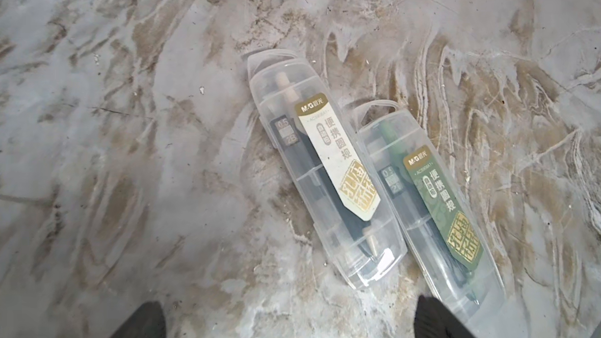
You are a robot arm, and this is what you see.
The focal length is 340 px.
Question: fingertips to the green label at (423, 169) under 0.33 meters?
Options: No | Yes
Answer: Yes

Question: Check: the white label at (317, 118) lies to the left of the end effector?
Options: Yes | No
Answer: No

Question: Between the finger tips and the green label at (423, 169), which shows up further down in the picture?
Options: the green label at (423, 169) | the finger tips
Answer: the finger tips

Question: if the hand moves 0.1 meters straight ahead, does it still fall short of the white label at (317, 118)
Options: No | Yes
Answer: Yes

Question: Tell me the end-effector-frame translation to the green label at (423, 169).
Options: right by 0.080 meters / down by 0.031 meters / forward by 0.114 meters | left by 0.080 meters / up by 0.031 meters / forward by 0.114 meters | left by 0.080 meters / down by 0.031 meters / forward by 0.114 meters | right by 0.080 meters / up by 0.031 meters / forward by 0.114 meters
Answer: right by 0.080 meters / down by 0.031 meters / forward by 0.114 meters

